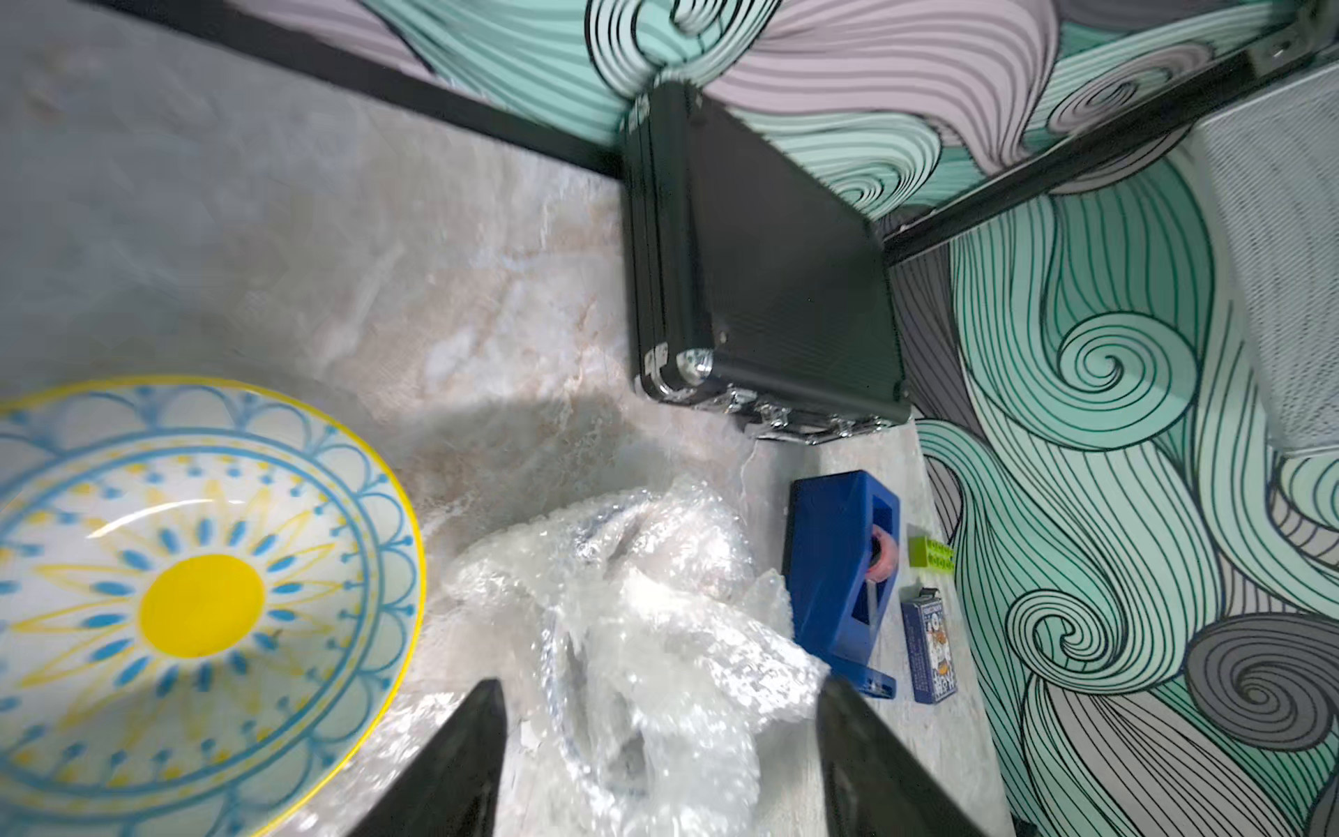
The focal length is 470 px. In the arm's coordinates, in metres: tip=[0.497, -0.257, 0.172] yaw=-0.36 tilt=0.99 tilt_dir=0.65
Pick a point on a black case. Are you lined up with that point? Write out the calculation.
Black case: at (764, 329)
Where the gripper would land, going straight down: (444, 635)
Gap right in the picture ≈ 0.162 m
Gap up in the picture ≈ 0.171 m
Picture right, in the arm's axes = (cos(yaw), sin(yaw)) = (cos(-0.36), sin(-0.36)) = (0.936, -0.352)
Picture up, in the arm's axes = (-sin(yaw), cos(yaw)) = (0.352, 0.936)
Move = gap right · picture right + gap up · picture up = 0.162 · (0.936, -0.352) + 0.171 · (0.352, 0.936) = (0.212, 0.103) m
New position = tip + move = (0.497, -0.257) + (0.212, 0.103) = (0.709, -0.154) m
Distance to move = √(0.212² + 0.103²) = 0.236 m
Lined up (within 0.02 m)? 0.236 ≥ 0.02, so no
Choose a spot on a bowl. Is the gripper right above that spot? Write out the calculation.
Bowl: at (211, 547)
Where the gripper would land, going straight down: (444, 635)
Gap right in the picture ≈ -0.086 m
Gap up in the picture ≈ 0.032 m
Picture right, in the arm's axes = (cos(yaw), sin(yaw)) = (cos(-0.36), sin(-0.36)) = (0.936, -0.352)
Picture up, in the arm's axes = (-sin(yaw), cos(yaw)) = (0.352, 0.936)
Move = gap right · picture right + gap up · picture up = -0.086 · (0.936, -0.352) + 0.032 · (0.352, 0.936) = (-0.069, 0.060) m
New position = tip + move = (0.497, -0.257) + (-0.069, 0.060) = (0.428, -0.197) m
Distance to move = √((-0.069)² + 0.060²) = 0.091 m
Lined up (within 0.02 m)? 0.091 ≥ 0.02, so no
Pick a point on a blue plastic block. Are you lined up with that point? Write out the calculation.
Blue plastic block: at (839, 503)
Where the gripper would land, going straight down: (444, 635)
Gap right in the picture ≈ 0.266 m
Gap up in the picture ≈ 0.076 m
Picture right, in the arm's axes = (cos(yaw), sin(yaw)) = (cos(-0.36), sin(-0.36)) = (0.936, -0.352)
Picture up, in the arm's axes = (-sin(yaw), cos(yaw)) = (0.352, 0.936)
Move = gap right · picture right + gap up · picture up = 0.266 · (0.936, -0.352) + 0.076 · (0.352, 0.936) = (0.276, -0.022) m
New position = tip + move = (0.497, -0.257) + (0.276, -0.022) = (0.773, -0.279) m
Distance to move = √(0.276² + (-0.022)²) = 0.277 m
Lined up (within 0.02 m)? 0.277 ≥ 0.02, so no
